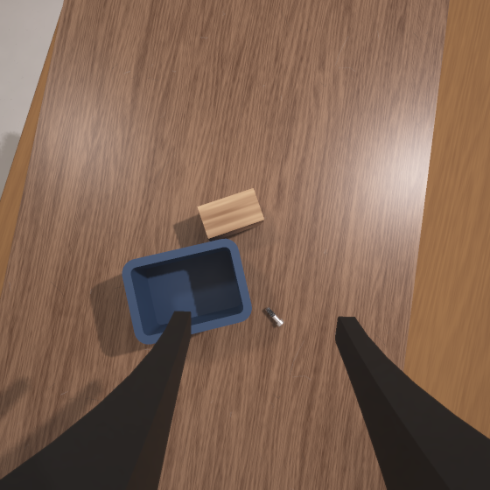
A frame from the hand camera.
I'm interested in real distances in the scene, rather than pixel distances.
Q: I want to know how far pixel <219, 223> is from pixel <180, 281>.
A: 7.1 cm
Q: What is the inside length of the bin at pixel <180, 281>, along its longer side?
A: 8.1 cm
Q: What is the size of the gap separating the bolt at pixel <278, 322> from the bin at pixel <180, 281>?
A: 1.8 cm
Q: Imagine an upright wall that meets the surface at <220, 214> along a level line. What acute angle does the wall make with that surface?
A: 90°
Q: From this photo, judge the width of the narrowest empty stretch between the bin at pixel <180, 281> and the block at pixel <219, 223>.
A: 0.5 cm
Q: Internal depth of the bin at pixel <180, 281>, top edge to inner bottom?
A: 5.7 cm
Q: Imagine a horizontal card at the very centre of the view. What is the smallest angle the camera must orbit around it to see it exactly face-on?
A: 5°
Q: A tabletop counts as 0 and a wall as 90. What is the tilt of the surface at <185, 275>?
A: 0°
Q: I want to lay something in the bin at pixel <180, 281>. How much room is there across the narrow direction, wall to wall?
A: 5.5 cm
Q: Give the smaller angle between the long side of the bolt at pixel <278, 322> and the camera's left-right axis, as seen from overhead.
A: 48°
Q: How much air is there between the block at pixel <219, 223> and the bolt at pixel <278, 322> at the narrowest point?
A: 7.8 cm
